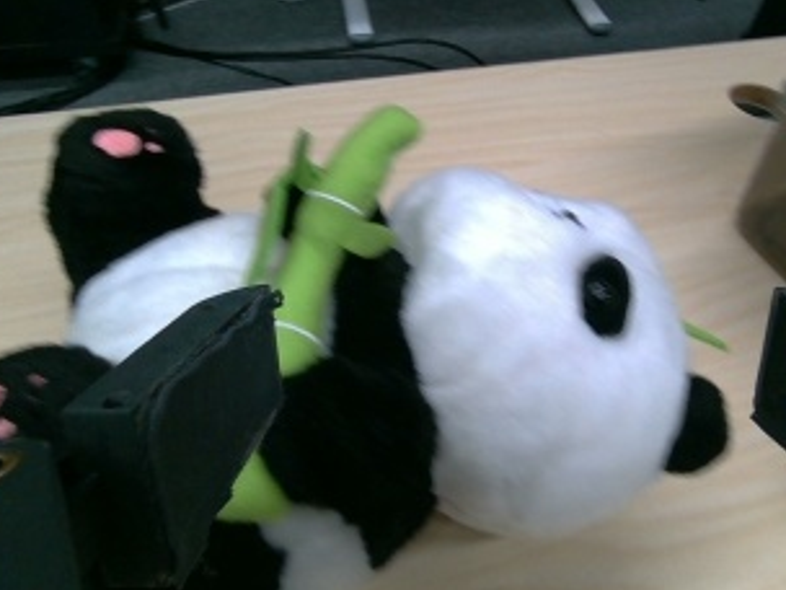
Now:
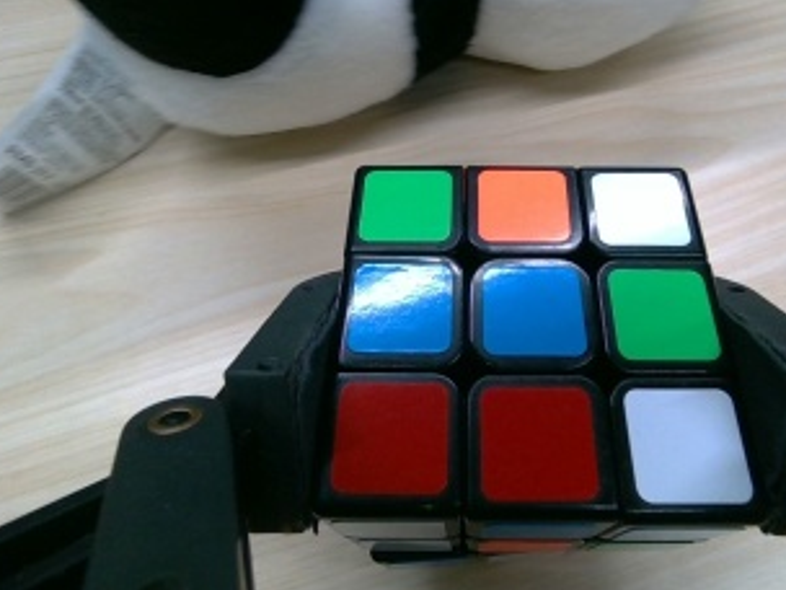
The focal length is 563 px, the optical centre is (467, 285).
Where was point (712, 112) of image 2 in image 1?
[653, 549]
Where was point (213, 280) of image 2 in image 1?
out of view
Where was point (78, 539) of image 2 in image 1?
on the gripper
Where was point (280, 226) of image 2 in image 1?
out of view
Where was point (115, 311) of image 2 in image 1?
out of view
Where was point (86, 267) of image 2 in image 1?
out of view
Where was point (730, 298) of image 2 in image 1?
on the gripper
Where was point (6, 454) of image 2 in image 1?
out of view
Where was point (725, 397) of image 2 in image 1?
out of view
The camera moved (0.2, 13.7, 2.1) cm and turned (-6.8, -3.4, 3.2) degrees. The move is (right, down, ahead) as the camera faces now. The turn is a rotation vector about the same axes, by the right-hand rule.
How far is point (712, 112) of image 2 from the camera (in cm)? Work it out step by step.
Match in image 1: (653, 549)
Lens distortion: small
Without the rotation = (653, 549) rotated by (6.8, 3.4, -3.2) degrees = (694, 465)
Parallax in y = 465 - 112 = 353 px
Pixels from centre = 465 - 285 = 180 px
Depth = (focal length × move down - pixels from centre × move ahead) / parallax = (563 × 13.7 - 180 × 2.1) / 353 = (7713.1 - 378) / 353 = 7335.1 / 353 = 20.8 cm
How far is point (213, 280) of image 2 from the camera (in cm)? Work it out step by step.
Match in image 1: out of view, so can't triangulate
Depth ≈ 16.9 cm
